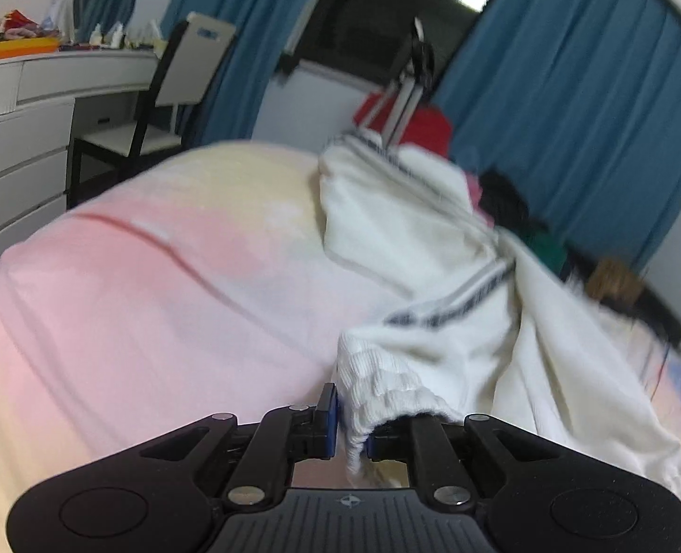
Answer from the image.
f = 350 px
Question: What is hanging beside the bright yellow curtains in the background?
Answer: The curtains are blue, not yellow.

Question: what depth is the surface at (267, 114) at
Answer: around 6.0 feet

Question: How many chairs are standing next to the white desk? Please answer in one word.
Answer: One

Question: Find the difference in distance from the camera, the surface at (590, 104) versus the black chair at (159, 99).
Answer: around 0.9 feet

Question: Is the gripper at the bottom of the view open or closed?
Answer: Closed on white fabric.

